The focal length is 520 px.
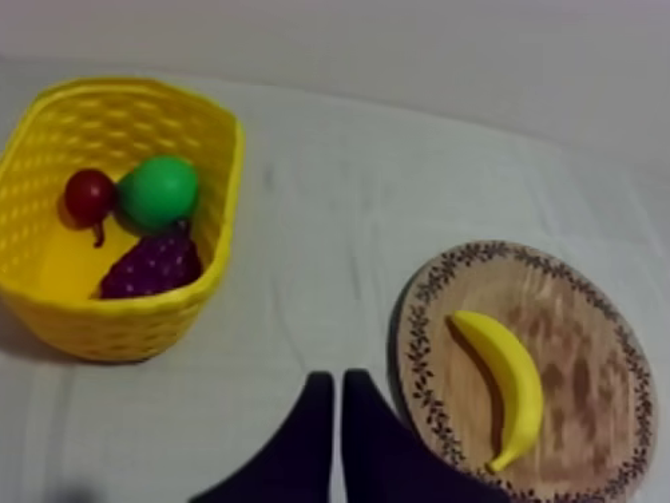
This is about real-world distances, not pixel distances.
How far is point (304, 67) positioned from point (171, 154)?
0.254 meters

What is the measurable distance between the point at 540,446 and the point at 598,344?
15.9cm

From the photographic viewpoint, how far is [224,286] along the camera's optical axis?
44.7 centimetres

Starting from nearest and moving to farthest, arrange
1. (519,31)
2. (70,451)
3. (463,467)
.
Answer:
1. (70,451)
2. (463,467)
3. (519,31)

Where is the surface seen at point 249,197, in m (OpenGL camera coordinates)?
(-0.087, 0.055, -0.521)

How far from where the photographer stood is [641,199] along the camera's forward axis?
74.7 cm

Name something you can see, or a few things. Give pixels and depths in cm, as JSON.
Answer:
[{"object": "basket", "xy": [104, 328], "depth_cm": 30.5}, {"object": "board", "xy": [579, 356], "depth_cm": 49.8}, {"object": "green pear", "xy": [158, 191], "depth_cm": 40.9}, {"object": "small red fruit", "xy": [88, 194], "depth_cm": 40.6}]

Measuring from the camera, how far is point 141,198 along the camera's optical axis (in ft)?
1.346

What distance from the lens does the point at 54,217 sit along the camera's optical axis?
1.360 feet

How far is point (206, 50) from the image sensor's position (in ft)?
1.965

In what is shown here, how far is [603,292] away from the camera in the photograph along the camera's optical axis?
1.870 feet

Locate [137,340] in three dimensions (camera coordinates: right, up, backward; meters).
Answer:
(-0.137, -0.061, -0.336)

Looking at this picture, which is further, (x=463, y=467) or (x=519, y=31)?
(x=519, y=31)

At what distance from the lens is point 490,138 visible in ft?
2.312

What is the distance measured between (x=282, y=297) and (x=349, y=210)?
134mm

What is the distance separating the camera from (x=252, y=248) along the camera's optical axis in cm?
48.2

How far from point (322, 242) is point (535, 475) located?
297mm
